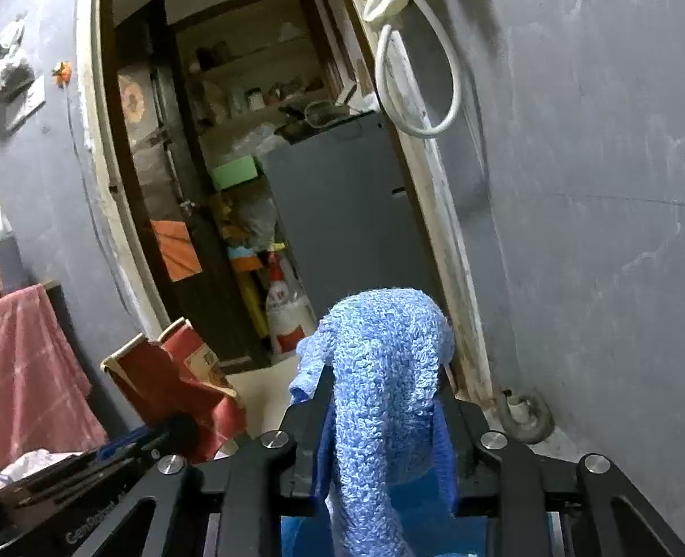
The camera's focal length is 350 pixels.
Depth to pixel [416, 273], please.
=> 116.4 cm from the camera.
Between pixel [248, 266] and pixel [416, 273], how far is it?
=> That's roughly 81.7 cm.
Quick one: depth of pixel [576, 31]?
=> About 28.5 cm from the camera.
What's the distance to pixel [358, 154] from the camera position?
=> 106.5 cm, roughly.
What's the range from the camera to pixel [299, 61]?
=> 178.2 cm from the camera.
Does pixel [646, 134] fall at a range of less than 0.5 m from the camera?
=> yes
